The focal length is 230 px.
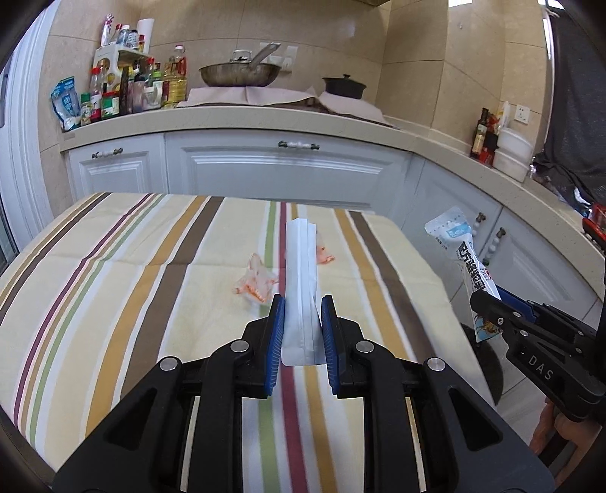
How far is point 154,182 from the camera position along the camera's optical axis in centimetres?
58.1

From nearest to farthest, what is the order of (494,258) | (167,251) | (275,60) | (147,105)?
(167,251) → (494,258) → (147,105) → (275,60)

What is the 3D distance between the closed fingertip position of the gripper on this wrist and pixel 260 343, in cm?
5.1

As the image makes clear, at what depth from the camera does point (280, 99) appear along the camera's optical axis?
595mm

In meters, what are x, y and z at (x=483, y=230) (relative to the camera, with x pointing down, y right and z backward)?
(-0.039, 0.464, -0.475)

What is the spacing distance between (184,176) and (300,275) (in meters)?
0.637

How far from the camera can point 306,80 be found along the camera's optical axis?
96.9 centimetres

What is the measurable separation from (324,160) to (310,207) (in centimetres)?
28.5

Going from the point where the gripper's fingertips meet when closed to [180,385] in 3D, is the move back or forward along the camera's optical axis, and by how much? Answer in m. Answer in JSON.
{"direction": "back", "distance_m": 0.073}

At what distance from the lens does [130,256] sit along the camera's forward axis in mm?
268

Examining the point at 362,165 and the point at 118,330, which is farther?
the point at 362,165

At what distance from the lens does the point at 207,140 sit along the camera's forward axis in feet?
1.856

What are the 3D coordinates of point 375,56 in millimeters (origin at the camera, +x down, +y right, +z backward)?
(-1037, 392, -933)

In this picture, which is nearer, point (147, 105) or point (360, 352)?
point (360, 352)

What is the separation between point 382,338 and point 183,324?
0.686 feet

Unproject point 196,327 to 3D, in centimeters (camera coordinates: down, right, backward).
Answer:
(8.3, -10.8, -20.6)

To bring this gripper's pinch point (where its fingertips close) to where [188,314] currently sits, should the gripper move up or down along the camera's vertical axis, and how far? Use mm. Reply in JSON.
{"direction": "down", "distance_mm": 38}

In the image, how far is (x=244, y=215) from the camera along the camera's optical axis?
1.329ft

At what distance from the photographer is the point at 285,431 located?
5.48 inches

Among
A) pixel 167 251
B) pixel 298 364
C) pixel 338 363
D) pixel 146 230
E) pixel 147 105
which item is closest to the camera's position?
pixel 338 363

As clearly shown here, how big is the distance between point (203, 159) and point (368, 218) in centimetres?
48.1

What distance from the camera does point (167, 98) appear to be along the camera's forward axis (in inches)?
26.31

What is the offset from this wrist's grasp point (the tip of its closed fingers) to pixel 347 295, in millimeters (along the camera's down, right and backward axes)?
(26, 52, -145)

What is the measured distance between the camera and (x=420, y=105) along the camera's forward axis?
2.537 feet

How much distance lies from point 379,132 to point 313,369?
0.683 meters

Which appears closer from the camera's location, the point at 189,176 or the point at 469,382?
the point at 469,382

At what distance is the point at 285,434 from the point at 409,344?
6.33 inches
